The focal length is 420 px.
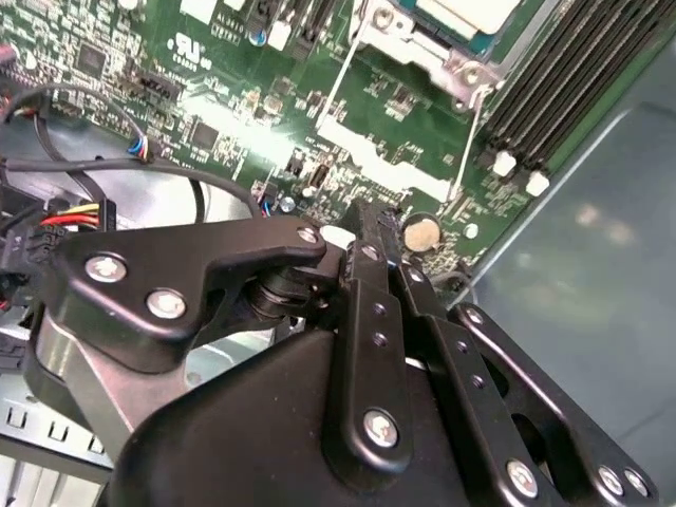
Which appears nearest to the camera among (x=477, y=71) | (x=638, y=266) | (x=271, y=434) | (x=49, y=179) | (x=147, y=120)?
(x=271, y=434)

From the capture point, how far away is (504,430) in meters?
0.075

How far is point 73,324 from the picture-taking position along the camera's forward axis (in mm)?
65

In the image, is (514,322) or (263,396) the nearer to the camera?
(263,396)

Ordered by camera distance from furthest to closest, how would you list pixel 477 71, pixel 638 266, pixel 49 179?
pixel 49 179, pixel 477 71, pixel 638 266

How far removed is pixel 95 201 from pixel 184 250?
5.69 inches

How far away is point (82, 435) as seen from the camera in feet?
0.648

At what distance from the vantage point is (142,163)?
7.94 inches

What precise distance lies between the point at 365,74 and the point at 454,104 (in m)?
0.044

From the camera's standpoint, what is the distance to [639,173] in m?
0.168

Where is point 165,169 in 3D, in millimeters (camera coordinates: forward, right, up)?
(207, -85, 41)

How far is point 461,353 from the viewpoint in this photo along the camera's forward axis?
0.304ft

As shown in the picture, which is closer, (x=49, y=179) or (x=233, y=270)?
(x=233, y=270)

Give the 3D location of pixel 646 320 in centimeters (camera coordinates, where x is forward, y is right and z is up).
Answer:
(13.8, 10.4, -2.3)

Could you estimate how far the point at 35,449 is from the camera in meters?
0.203

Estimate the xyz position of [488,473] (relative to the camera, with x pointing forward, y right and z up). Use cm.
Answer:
(6.5, 2.4, -3.5)

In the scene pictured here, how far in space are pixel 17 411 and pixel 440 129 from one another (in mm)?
238

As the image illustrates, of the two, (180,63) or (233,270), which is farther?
(180,63)

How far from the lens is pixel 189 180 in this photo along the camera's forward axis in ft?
0.723

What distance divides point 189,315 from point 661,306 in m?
0.148

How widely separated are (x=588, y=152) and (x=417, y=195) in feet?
0.274

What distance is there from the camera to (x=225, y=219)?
245 mm
